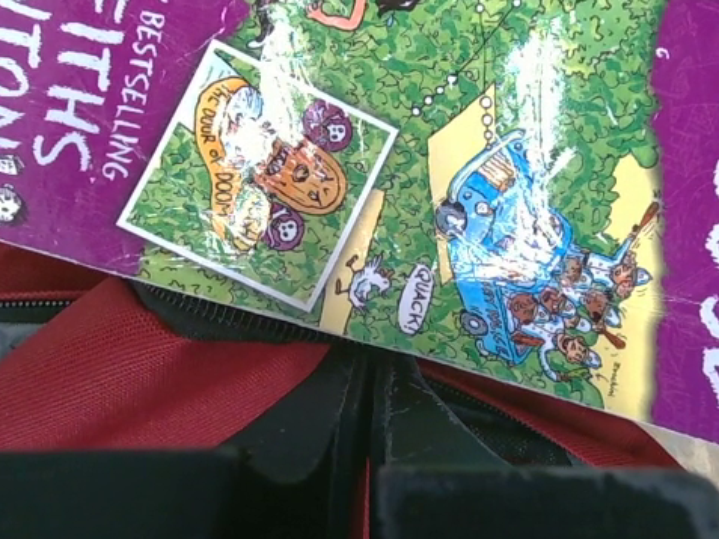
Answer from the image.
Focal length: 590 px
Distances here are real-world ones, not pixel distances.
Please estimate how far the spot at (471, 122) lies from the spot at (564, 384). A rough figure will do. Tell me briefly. That's roughly 2 inches.
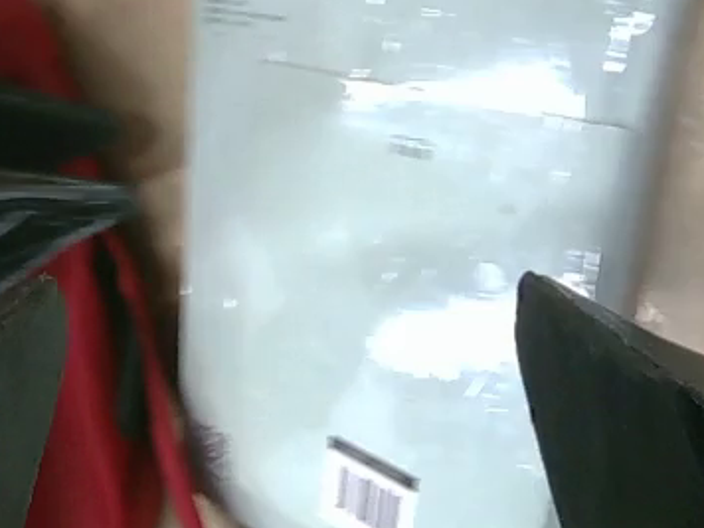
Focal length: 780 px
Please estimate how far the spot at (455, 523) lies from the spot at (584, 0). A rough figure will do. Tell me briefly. That's roughly 6 inches.
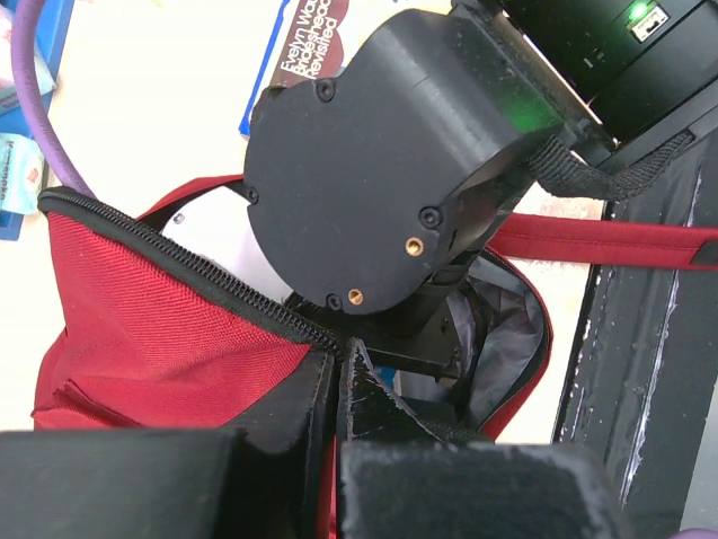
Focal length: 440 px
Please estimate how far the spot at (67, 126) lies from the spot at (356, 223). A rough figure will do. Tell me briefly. That's roughly 18 inches.
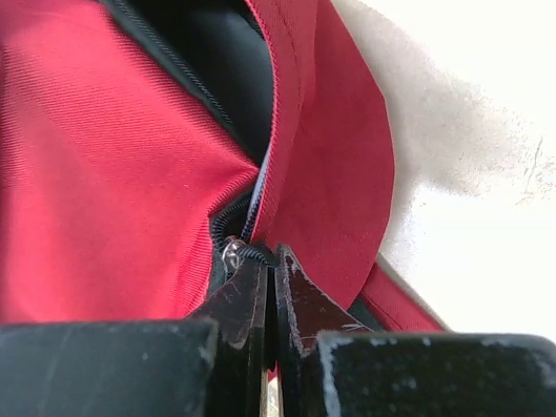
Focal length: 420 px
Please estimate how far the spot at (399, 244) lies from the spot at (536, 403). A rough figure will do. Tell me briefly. That's roughly 9 inches.
